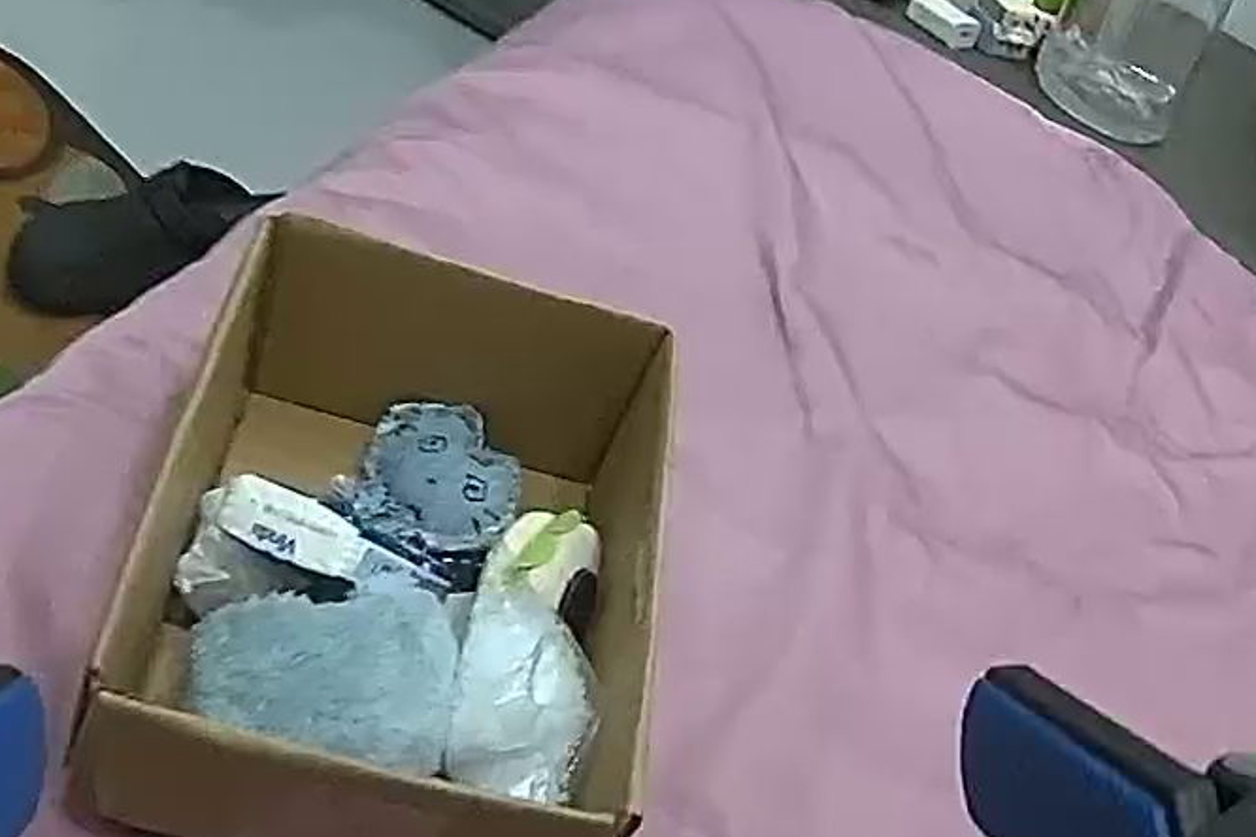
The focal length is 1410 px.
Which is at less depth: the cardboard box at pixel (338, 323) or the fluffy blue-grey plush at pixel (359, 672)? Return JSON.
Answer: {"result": "fluffy blue-grey plush"}
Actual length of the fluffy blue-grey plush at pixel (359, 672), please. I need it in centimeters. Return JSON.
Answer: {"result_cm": 7.9}
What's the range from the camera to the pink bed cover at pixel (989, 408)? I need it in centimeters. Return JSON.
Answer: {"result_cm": 66.2}
